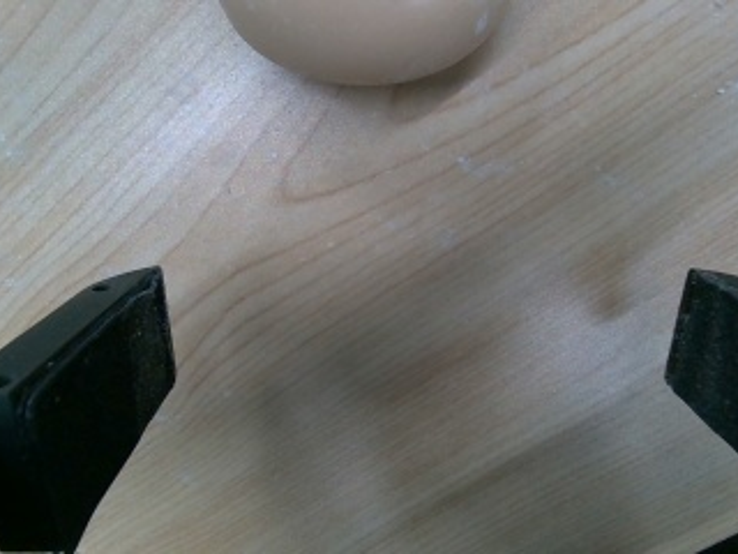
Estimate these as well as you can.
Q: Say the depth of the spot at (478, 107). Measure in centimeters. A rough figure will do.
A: 10 centimeters or so.
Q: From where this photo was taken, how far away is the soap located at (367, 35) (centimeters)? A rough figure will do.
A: It's about 8 centimeters away.
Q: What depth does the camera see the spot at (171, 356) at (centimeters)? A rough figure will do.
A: The spot at (171, 356) sits about 9 centimeters away.
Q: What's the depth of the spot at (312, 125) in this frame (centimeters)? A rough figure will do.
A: Roughly 10 centimeters.
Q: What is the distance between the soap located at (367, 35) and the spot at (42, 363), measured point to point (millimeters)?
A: Roughly 65 millimeters in a straight line.
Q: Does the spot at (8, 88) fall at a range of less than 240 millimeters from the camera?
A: yep
